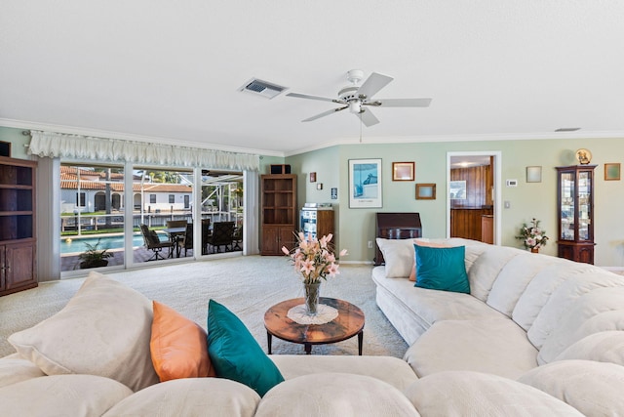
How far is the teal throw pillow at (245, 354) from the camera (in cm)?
100.5
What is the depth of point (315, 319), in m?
2.113
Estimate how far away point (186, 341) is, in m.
0.962
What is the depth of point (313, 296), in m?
2.121
